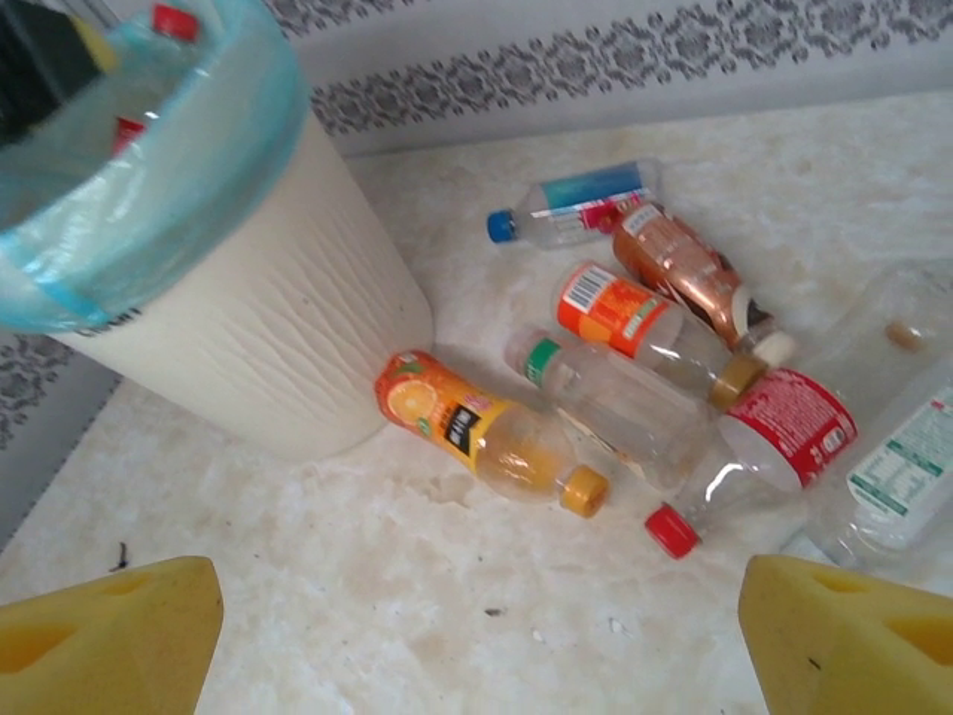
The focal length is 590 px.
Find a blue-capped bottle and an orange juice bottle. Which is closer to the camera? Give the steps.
Blue-capped bottle: at (574, 209), depth: about 51.6 cm
Orange juice bottle: at (517, 447), depth: about 40.3 cm
Compare the depths: 40.3 < 51.6
Closer: orange juice bottle
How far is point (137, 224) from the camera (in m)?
0.305
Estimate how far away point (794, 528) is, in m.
0.352
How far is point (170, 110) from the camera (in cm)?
30.6
